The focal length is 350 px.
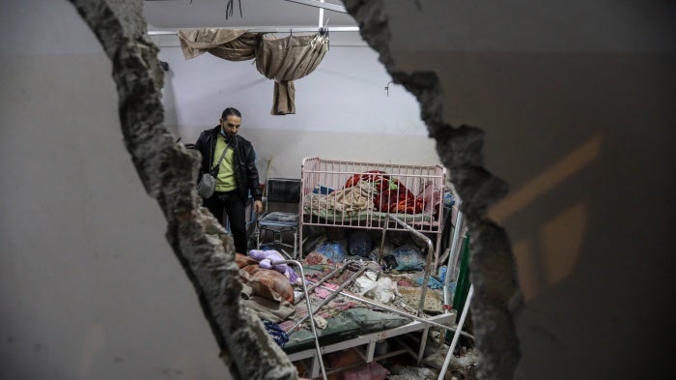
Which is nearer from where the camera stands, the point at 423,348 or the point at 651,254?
the point at 651,254

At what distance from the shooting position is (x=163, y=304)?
1176 mm

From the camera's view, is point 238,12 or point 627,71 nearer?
point 627,71

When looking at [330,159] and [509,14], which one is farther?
[330,159]

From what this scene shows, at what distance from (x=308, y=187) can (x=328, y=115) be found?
1.22 m

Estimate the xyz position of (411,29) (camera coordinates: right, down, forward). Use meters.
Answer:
(0.18, -0.40, 0.87)

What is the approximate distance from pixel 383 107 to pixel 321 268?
9.14 ft

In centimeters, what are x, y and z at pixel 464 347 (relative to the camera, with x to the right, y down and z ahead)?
(126, 157, 346)

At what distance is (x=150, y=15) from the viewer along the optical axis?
218 inches

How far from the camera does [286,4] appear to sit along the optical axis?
203 inches

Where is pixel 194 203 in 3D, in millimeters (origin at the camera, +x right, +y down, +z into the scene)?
(-458, 43, 1105)

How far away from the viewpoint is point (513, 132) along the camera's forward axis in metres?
0.87

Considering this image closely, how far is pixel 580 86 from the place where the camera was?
0.84 metres

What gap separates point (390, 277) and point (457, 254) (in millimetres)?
863

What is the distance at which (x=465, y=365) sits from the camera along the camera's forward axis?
3203 mm

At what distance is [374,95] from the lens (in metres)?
5.46

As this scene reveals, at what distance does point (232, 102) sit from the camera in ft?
18.9

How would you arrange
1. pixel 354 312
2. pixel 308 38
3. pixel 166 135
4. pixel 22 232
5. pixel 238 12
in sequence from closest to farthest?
pixel 166 135, pixel 22 232, pixel 354 312, pixel 308 38, pixel 238 12

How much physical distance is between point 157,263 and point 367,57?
4.92 m

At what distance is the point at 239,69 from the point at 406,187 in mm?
3319

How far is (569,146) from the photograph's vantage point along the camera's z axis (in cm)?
86

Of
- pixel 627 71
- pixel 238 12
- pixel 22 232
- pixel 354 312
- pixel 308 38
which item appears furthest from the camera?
pixel 238 12

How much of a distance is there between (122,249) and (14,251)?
0.50 metres
